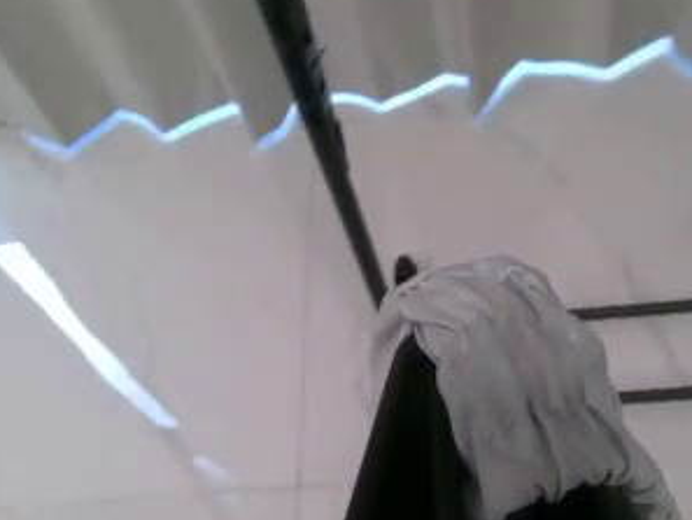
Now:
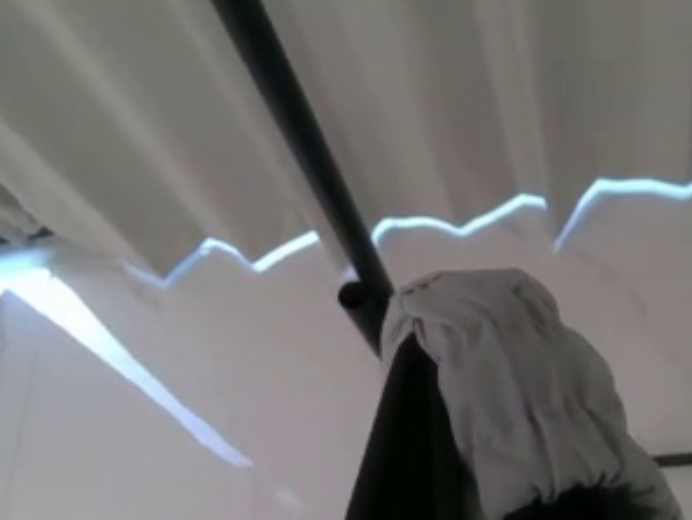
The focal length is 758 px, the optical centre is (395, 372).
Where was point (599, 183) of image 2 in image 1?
[522, 64]
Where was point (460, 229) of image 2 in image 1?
[381, 106]
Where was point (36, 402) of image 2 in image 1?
out of view
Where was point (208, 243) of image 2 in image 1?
[118, 115]
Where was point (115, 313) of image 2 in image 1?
[12, 182]
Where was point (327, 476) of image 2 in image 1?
[229, 337]
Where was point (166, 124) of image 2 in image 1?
out of view
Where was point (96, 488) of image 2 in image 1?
out of view
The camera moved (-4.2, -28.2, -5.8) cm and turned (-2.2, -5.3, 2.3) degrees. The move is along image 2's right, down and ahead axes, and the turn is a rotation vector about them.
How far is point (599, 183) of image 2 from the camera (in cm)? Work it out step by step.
Match in image 1: (522, 64)
Lens distortion: small
Without the rotation = (522, 64) rotated by (2.2, 5.3, -2.3) degrees = (585, 17)
Shift in y = 17 − 183 = -166 px
Pixels from centre = 17 − 372 = -355 px
Depth = (focal length × move down − pixels from centre × move ahead) ÷ shift = (758 × (-28.2) − (-355) × (-5.8)) ÷ (-166) = (-21375.6 − 2059) ÷ (-166) = -23434.6 ÷ (-166) = 141.2 cm
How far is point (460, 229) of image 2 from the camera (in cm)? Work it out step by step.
Match in image 1: (381, 106)
Lens distortion: small
Without the rotation = (381, 106) rotated by (2.2, 5.3, -2.3) degrees = (440, 72)
Shift in y = 72 − 229 = -157 px
Pixels from centre = 72 − 372 = -300 px
Depth = (focal length × move down − pixels from centre × move ahead) ÷ shift = (758 × (-28.2) − (-300) × (-5.8)) ÷ (-157) = (-21375.6 − 1740) ÷ (-157) = -23115.6 ÷ (-157) = 147.2 cm
